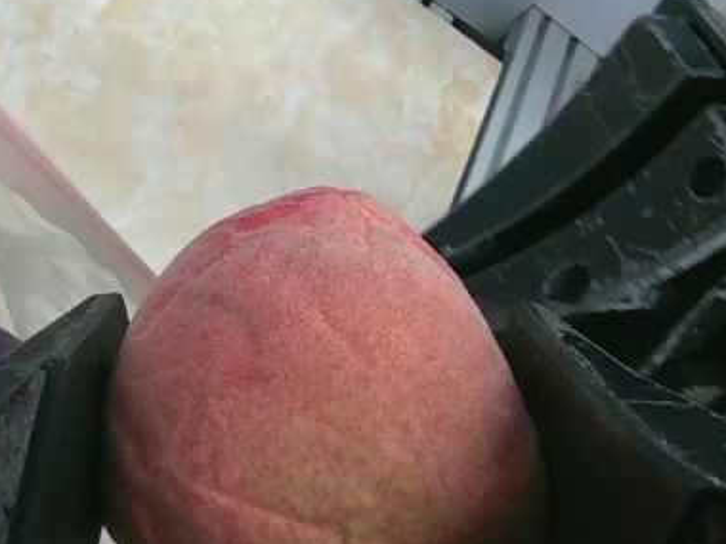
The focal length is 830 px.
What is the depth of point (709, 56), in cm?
16.4
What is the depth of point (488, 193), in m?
0.183
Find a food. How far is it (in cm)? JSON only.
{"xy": [325, 485], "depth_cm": 10.1}
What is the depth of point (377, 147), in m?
0.558
